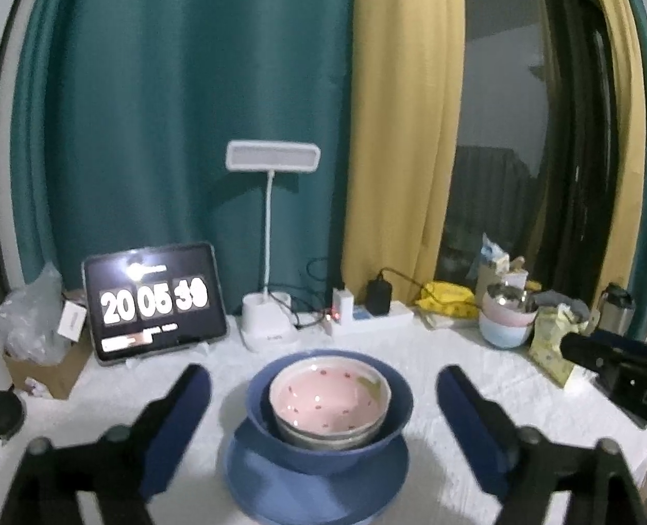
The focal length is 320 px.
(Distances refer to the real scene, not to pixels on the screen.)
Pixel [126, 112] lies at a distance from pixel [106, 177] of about 12.0 cm.
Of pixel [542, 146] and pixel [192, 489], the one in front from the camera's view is pixel [192, 489].
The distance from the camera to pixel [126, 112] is 42.6 cm.
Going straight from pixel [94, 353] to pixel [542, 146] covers 167.1 cm.
